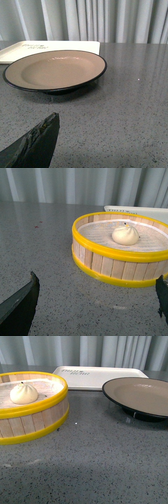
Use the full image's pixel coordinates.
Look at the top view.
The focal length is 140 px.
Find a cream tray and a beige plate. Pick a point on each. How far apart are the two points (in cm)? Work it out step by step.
Cream tray: at (14, 52), depth ≈ 54.4 cm
Beige plate: at (52, 71), depth ≈ 35.5 cm
Gap in the image plane ≈ 23.9 cm
Depth gap = 54.4 − 35.5 = 18.9 cm
Straight-line distance = √(gap in the image plane² + depth gap²) = √(23.9² + 18.9²) = 30.5 cm
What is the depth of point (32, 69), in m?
0.345
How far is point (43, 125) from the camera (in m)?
0.081
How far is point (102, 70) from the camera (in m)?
0.306
